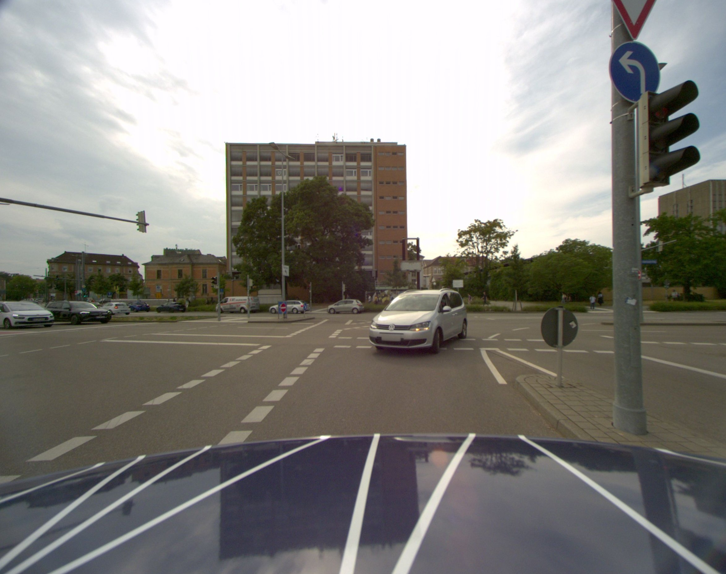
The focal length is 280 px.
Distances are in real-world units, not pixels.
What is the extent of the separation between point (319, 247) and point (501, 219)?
127 feet

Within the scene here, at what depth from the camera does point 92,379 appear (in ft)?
20.8

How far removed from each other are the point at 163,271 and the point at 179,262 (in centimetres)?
558

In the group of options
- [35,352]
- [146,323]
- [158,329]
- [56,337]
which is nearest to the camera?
[35,352]

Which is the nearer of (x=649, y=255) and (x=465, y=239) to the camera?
(x=649, y=255)

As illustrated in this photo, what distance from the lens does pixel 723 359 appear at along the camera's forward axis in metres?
6.15

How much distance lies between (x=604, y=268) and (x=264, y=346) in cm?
3505

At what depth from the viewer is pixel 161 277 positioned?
81.3 meters

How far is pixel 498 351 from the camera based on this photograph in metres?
7.53

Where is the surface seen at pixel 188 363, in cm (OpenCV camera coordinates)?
(-446, 198, 744)

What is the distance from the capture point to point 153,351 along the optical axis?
930cm

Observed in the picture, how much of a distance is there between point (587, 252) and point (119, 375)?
129ft

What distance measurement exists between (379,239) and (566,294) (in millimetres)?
42236

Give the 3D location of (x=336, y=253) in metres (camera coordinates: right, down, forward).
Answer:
(-4.04, -5.25, 44.71)

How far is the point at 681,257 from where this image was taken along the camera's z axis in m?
31.2

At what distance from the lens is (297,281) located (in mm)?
39843

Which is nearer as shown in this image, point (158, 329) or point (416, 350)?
point (416, 350)

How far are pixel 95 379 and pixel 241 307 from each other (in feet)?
91.3

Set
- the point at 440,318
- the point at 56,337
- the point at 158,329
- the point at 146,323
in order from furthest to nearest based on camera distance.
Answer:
the point at 146,323
the point at 158,329
the point at 56,337
the point at 440,318

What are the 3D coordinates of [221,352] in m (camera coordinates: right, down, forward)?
(-4.28, 1.99, 8.74)

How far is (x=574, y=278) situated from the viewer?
29998mm

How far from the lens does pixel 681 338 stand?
931 cm

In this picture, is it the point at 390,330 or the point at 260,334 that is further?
the point at 260,334
